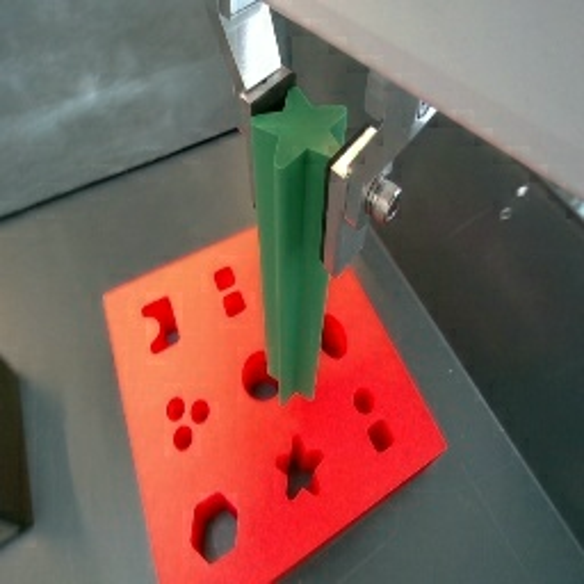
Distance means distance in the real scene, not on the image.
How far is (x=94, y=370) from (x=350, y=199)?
338 mm

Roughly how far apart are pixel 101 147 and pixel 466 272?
0.456 meters

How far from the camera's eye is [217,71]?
508mm

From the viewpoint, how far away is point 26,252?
1.367 feet

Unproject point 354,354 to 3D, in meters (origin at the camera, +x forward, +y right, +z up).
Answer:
(0.322, 0.063, -0.043)

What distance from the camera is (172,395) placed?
11.70 inches

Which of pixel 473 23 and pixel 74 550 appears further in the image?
pixel 74 550

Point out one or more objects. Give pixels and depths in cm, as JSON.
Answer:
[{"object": "red block", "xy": [366, 423], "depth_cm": 29.5}]

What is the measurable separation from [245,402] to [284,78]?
0.701ft

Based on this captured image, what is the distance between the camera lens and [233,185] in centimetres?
47.9

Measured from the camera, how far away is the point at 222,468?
27.4 centimetres

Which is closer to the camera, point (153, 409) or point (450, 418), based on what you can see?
point (153, 409)

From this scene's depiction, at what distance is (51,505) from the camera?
0.303 metres

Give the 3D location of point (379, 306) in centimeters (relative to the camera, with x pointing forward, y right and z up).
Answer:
(40.6, 10.8, -1.3)

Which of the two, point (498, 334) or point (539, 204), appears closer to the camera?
point (539, 204)

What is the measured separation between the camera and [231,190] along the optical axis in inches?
18.65

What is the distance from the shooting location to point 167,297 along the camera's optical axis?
0.340 m

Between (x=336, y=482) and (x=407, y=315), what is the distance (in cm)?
18.5
